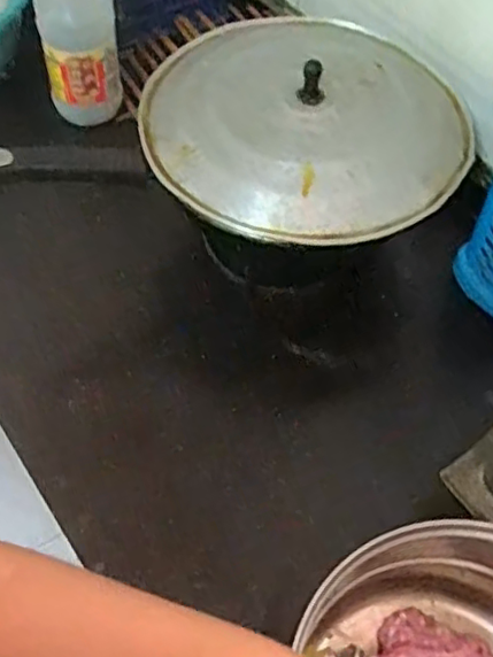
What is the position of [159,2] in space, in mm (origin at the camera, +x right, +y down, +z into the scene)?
(-117, -424, 973)

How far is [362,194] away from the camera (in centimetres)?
64.2

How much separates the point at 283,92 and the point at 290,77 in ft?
0.05

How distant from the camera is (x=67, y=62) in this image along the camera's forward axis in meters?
0.84

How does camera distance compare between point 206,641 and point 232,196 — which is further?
point 232,196

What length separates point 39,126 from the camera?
98.5cm

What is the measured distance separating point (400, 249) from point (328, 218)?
9.07 inches

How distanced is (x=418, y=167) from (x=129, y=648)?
0.51m

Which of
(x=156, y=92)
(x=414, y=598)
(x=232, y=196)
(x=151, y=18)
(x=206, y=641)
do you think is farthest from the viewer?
(x=151, y=18)

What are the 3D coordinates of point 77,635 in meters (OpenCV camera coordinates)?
(-0.076, 0.137, 0.307)

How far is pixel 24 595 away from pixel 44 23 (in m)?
0.70

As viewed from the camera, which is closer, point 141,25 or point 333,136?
point 333,136

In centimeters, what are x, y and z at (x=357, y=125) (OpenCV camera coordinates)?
(10.0, -18.3, 68.0)

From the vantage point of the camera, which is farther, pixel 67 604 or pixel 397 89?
pixel 397 89

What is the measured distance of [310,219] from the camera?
0.63 metres

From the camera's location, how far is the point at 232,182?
672 millimetres

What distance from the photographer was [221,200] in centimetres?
66.6

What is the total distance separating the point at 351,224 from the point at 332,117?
11.2 centimetres

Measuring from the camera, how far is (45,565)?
33.5 centimetres

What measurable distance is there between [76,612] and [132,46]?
0.88m

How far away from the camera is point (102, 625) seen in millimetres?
310

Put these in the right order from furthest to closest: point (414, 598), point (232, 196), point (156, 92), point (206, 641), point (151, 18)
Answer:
point (151, 18) → point (156, 92) → point (232, 196) → point (414, 598) → point (206, 641)

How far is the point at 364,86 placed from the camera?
697 mm
